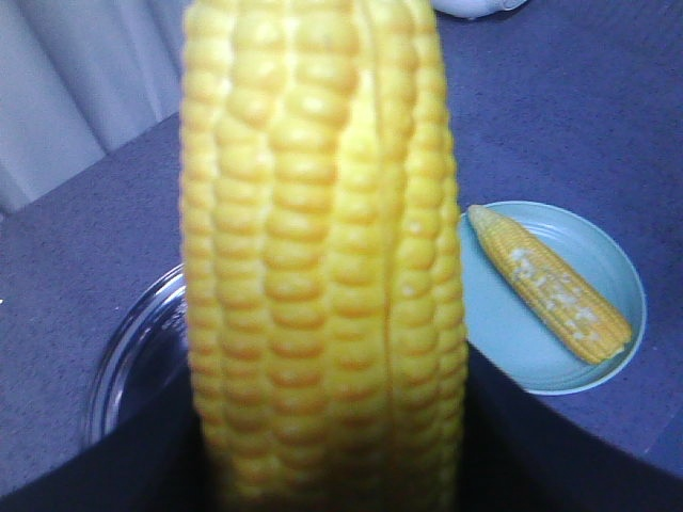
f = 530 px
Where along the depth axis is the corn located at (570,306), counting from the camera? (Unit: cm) 42.4 cm, roughly.
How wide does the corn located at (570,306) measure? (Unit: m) Looks like 0.047 m.
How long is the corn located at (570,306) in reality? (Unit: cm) I'd guess 17.2 cm.
